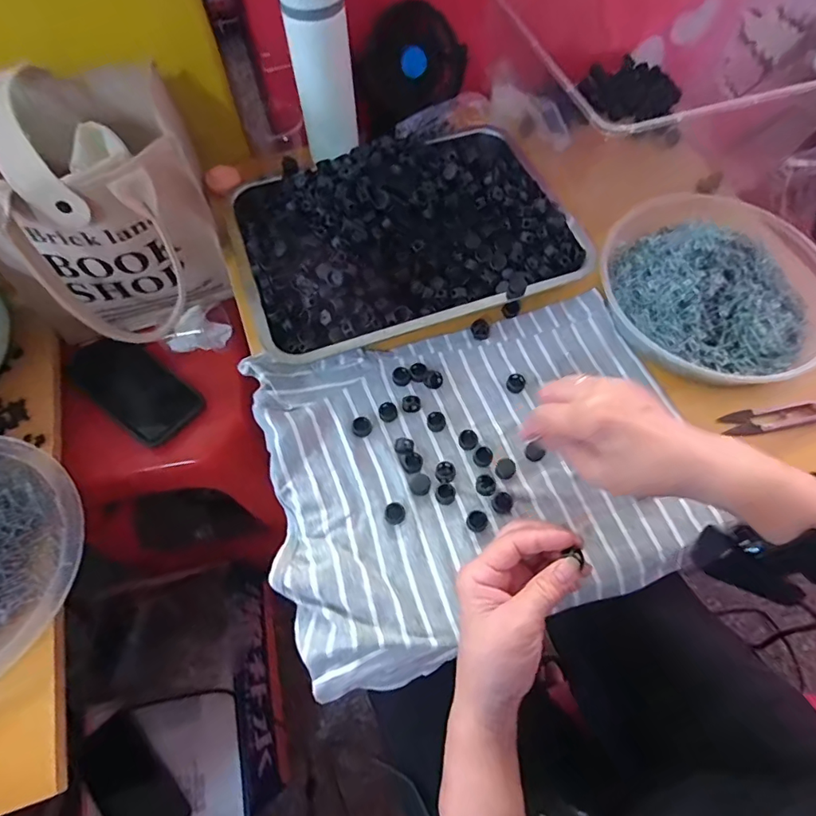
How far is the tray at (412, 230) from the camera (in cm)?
50.0
